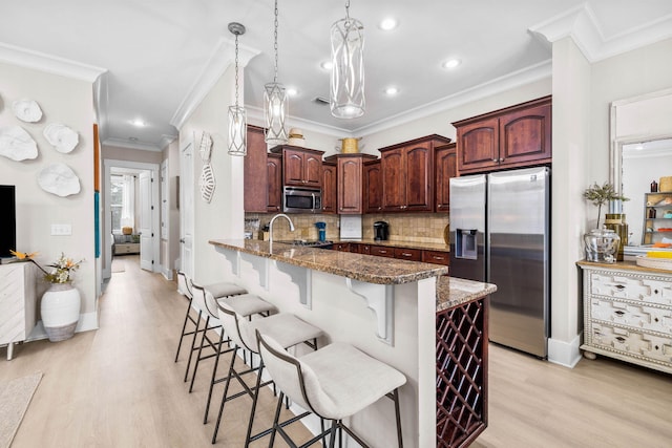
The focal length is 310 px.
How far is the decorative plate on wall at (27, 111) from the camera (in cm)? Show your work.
Edge pixels: (12, 111), (42, 111)
Physical size ≈ 29.7 cm
Size in the image = 42 − 12 = 30 px
Depth = focal length × physical size / size in the image = 310 × 29.7 / 30 = 306.9 cm
